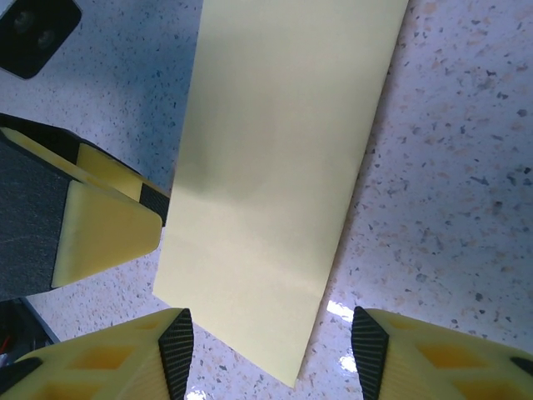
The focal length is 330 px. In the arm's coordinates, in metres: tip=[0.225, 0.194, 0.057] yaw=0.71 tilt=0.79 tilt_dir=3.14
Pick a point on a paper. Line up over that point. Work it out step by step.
Paper: at (289, 72)
Where the gripper would land: (348, 290)
Offset right in the picture: about -0.026 m
Offset up in the picture: about 0.096 m
Picture right, in the arm's axes = (cos(yaw), sin(yaw)) = (cos(0.71), sin(0.71)) = (0.758, 0.652)
Picture up, in the arm's axes = (-sin(yaw), cos(yaw)) = (-0.652, 0.758)
Move = offset right * picture right + offset up * picture up = -0.026 * (0.758, 0.652) + 0.096 * (-0.652, 0.758) = (-0.082, 0.056) m
Goal = tip + move = (0.225, 0.194) + (-0.082, 0.056) = (0.143, 0.250) m
Length of the move = sqrt((-0.082)^2 + 0.056^2) = 0.099 m
Lined up to begin with (within 0.02 m)? 0.099 >= 0.02, so no
